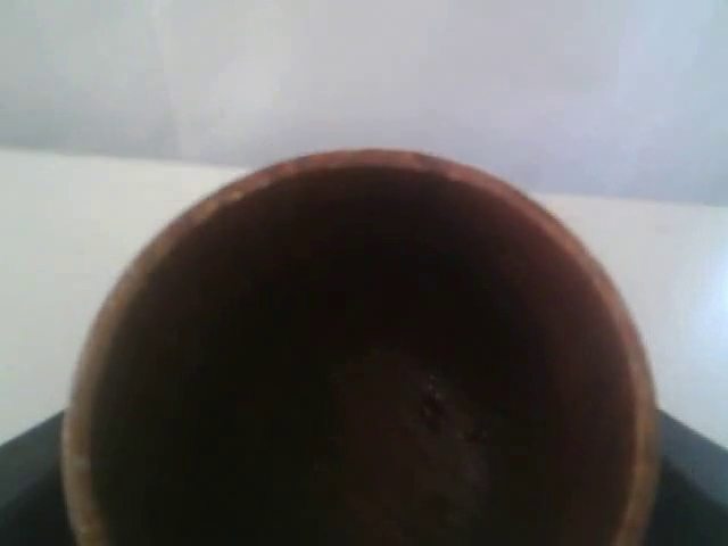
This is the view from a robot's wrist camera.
Q1. Check whether the distance from the camera to the point at x=130, y=120 is below 0.47m. Reply YES or NO.
A1. YES

Q2. What's the distance to the point at x=472, y=84 from the camera position, in metres?
A2. 0.349m

Q3. Of the point at x=480, y=43 and the point at x=676, y=349, which has the smaller depth?
A3. the point at x=676, y=349

Q4. Tell me the distance between the camera and the point at x=397, y=66. I need it in metres.
A4. 0.340m

Q5. Length of the straight line joining the point at x=472, y=84 and the point at x=676, y=300, in metres?
A5. 0.169m

Q6. What's the depth of the point at x=676, y=300 in this frame, in metres?
A6. 0.283m

